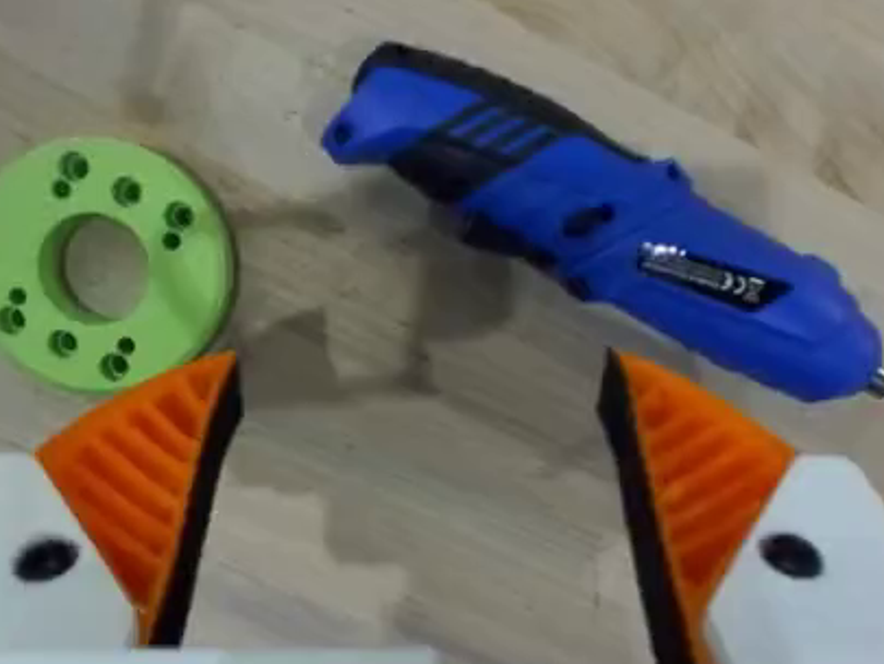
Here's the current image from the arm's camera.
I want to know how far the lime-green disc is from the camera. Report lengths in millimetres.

279 mm

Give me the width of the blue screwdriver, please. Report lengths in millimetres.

50 mm

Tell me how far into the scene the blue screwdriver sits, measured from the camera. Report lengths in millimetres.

247 mm

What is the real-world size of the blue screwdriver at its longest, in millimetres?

188 mm

